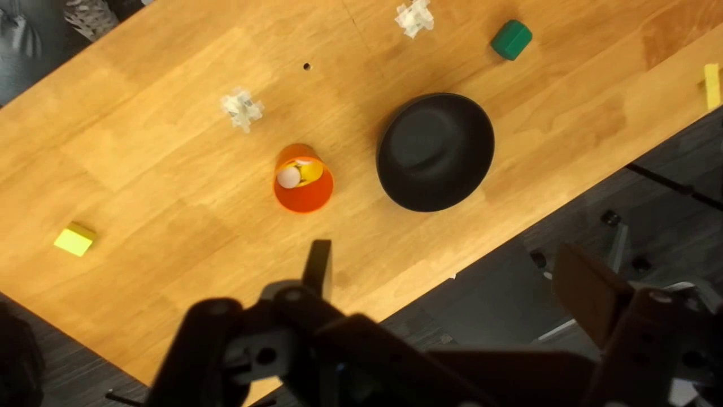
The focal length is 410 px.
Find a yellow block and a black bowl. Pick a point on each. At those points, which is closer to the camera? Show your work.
Yellow block: pixel (74, 241), depth ~ 53.9 cm
Black bowl: pixel (435, 150), depth ~ 62.3 cm
Depths: 53.9 < 62.3
Answer: yellow block
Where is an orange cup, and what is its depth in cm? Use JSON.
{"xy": [302, 199], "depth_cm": 54.5}
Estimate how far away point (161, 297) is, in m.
0.64
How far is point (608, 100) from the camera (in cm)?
65.6
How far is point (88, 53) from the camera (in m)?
0.47
